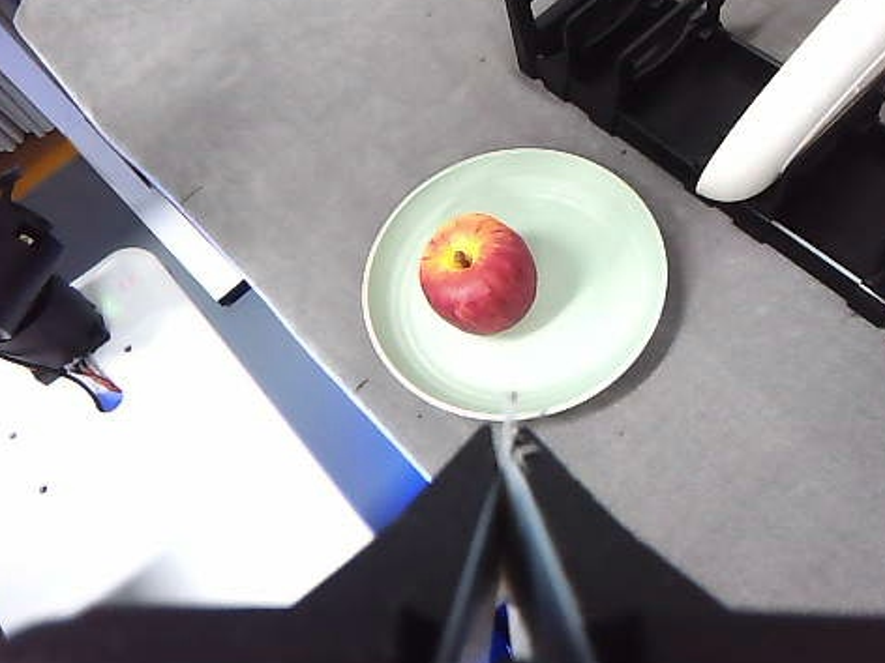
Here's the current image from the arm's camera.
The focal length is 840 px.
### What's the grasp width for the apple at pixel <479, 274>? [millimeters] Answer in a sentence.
To fit around the apple at pixel <479, 274>, the fingers should spread 78 millimeters.

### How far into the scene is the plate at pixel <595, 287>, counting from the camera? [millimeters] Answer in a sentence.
From the lens, the plate at pixel <595, 287> is about 556 millimeters away.

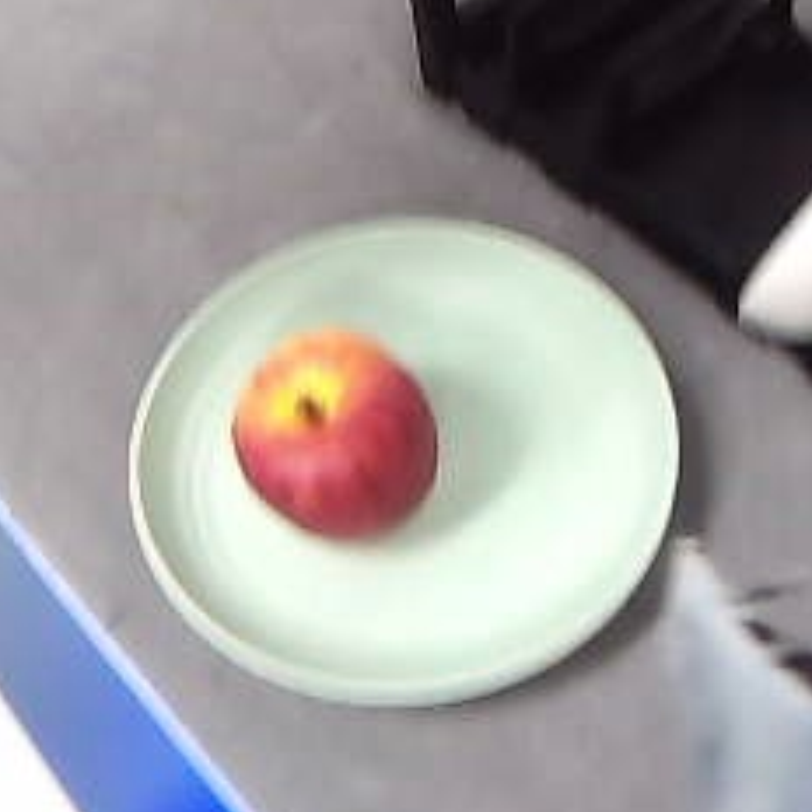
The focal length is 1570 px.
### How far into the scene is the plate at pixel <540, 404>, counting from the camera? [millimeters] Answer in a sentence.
From the lens, the plate at pixel <540, 404> is about 597 millimeters away.

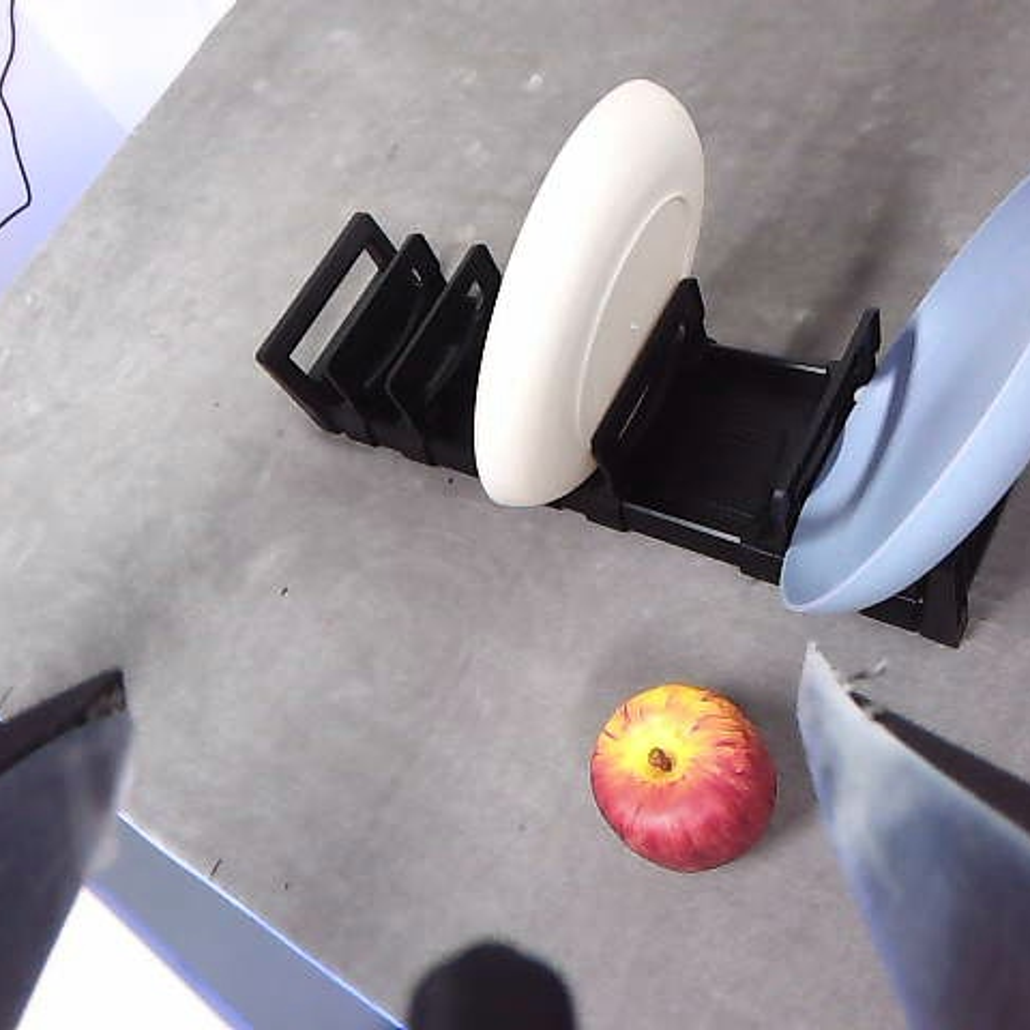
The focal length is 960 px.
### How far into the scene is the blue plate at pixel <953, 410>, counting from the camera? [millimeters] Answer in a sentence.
From the lens, the blue plate at pixel <953, 410> is about 410 millimeters away.

